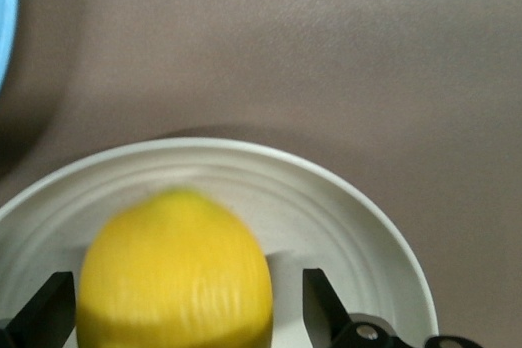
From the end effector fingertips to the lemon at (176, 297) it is 4 cm.
